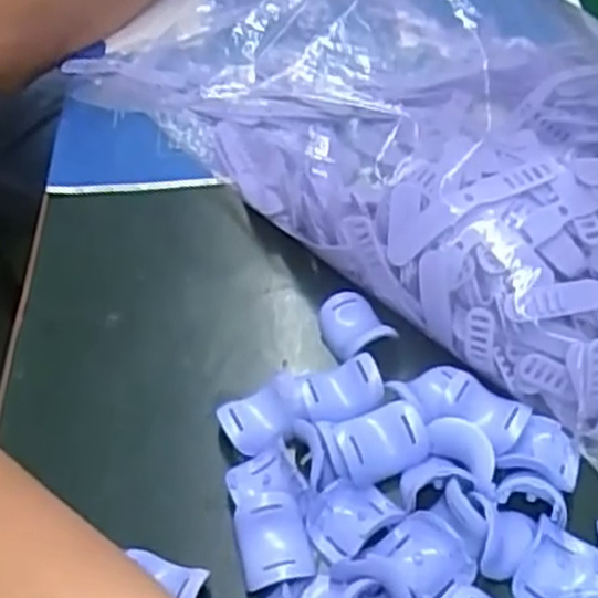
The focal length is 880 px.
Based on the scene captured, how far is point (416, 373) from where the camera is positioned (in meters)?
0.424

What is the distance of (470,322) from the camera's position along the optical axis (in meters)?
0.408

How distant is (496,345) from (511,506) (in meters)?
0.074

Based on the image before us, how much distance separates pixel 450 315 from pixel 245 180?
0.174m

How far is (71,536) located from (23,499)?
30 millimetres

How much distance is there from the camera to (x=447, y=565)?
361 millimetres

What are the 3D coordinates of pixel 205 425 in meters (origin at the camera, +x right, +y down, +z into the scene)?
(-0.045, 0.060, 0.421)

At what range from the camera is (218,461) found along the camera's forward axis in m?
0.407

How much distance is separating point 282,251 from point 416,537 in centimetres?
20.0

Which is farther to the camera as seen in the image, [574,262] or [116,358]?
[116,358]

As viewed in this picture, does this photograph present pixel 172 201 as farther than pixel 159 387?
Yes

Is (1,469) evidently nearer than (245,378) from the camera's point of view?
Yes

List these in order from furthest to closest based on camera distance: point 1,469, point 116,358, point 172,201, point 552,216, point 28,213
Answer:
point 28,213 → point 172,201 → point 116,358 → point 552,216 → point 1,469

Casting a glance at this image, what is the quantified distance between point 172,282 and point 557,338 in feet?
0.689

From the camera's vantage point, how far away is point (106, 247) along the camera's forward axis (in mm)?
509

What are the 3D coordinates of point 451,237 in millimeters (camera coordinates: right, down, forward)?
(71, -29, 406)

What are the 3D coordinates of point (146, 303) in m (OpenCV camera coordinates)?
(-0.082, 0.002, 0.472)

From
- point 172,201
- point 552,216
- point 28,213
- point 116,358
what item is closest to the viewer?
point 552,216

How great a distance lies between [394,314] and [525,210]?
0.085 metres

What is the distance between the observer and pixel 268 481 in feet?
1.296

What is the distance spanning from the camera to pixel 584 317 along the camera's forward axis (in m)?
0.400

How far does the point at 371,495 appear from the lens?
39.0 cm

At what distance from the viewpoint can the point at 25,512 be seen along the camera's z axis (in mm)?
326
